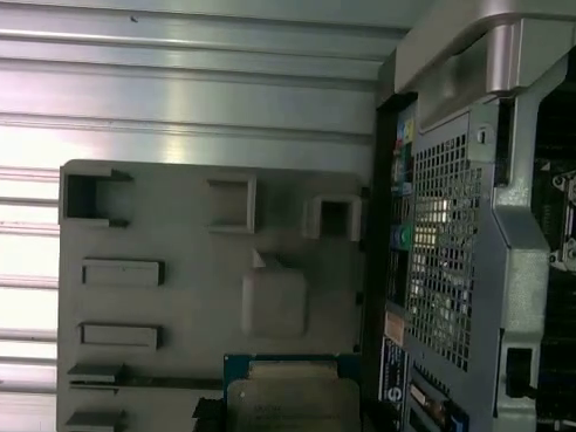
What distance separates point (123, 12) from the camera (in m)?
0.33

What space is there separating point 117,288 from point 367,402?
0.23m

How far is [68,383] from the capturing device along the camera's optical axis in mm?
302

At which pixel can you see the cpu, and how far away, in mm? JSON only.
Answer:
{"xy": [292, 427], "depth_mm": 140}

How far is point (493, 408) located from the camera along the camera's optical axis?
183 millimetres

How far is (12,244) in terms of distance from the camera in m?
0.33

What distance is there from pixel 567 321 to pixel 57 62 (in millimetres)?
415

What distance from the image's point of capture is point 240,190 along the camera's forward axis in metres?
0.33

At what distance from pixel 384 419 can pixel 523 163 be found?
12.7 cm

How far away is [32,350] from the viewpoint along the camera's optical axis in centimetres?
32.8

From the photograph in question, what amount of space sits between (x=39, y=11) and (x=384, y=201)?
0.928 feet

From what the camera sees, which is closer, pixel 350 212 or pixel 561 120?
pixel 350 212

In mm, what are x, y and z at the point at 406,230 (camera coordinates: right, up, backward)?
(76, -9, -301)

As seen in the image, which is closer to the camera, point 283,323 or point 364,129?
point 283,323

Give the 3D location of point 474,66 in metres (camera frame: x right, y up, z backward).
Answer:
(0.086, 0.069, -0.220)

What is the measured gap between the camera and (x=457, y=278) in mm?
223

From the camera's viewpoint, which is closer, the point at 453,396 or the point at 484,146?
the point at 484,146

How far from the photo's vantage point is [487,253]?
19.7 centimetres
